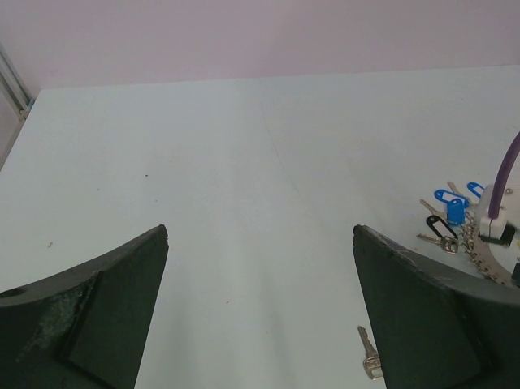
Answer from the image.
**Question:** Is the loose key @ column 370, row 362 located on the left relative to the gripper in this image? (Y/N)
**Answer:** N

